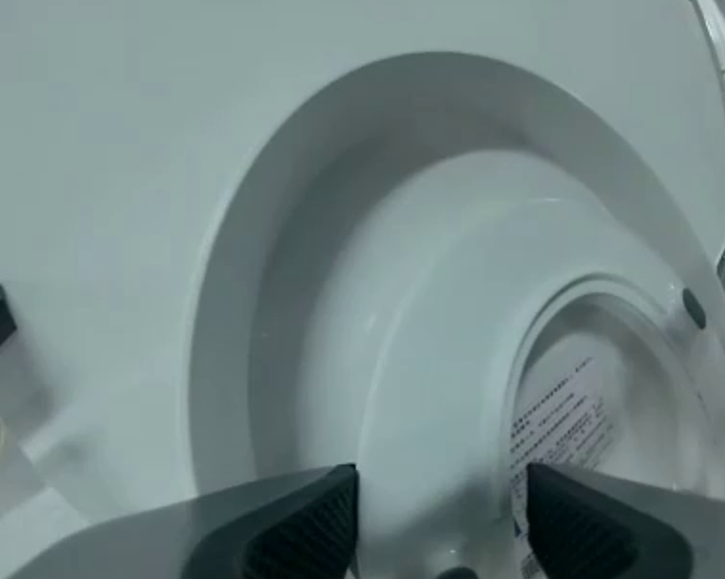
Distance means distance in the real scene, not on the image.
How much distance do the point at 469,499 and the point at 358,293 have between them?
3.60 inches

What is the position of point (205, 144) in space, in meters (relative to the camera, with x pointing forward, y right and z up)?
(0.190, -0.110, 0.099)

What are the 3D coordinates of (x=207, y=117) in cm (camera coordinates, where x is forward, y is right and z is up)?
(19.4, -11.5, 12.2)

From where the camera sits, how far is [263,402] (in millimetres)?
92

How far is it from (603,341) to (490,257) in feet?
0.448

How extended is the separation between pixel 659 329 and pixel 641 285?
3.7 centimetres

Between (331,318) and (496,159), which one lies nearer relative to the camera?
(331,318)

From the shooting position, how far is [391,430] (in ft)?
0.307

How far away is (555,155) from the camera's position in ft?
0.537

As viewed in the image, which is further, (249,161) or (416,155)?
(416,155)

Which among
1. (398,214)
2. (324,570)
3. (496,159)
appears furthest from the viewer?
(496,159)

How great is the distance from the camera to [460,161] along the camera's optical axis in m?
0.150

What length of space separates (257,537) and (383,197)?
0.422 feet

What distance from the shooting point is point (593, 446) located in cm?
14.8

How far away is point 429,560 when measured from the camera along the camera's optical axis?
0.065m

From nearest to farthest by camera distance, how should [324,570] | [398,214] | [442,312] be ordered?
[324,570] < [442,312] < [398,214]

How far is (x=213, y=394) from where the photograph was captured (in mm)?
73

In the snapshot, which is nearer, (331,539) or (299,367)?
(331,539)

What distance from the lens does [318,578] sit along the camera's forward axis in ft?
0.189

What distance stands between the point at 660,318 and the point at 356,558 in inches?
8.14

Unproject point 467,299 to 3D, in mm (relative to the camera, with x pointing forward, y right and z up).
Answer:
(105, 40, -3)

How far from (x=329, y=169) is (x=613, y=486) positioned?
13.6 cm

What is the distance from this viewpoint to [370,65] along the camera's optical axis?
0.328 ft
